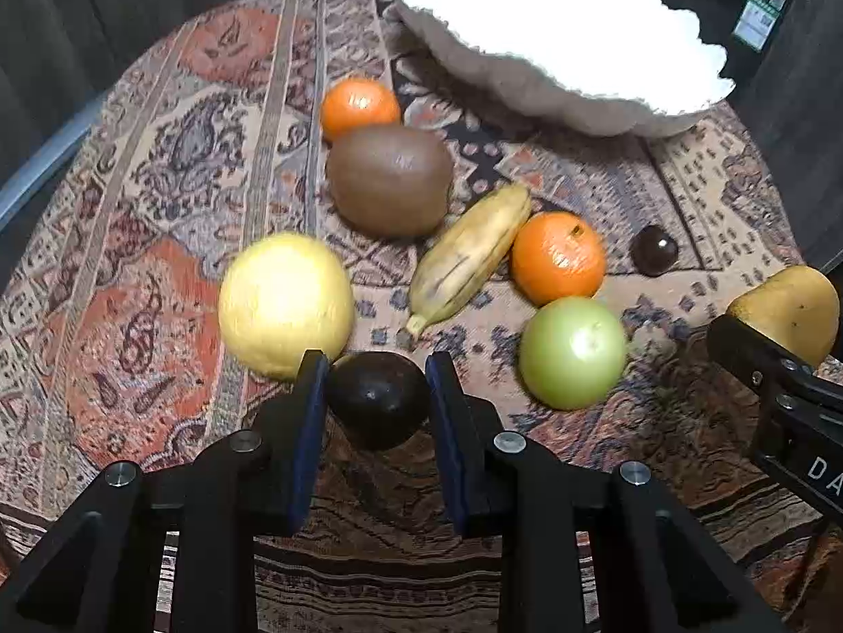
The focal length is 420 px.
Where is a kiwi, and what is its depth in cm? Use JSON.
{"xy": [390, 175], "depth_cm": 18.7}
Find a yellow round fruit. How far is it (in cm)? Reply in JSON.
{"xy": [284, 303], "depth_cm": 15.0}
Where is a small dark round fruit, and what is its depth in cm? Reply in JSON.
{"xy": [375, 392], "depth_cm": 10.4}
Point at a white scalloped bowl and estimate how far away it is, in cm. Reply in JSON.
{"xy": [577, 45], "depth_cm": 31.6}
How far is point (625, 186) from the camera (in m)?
0.24
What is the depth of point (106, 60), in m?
0.36
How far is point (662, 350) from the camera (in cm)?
18.3
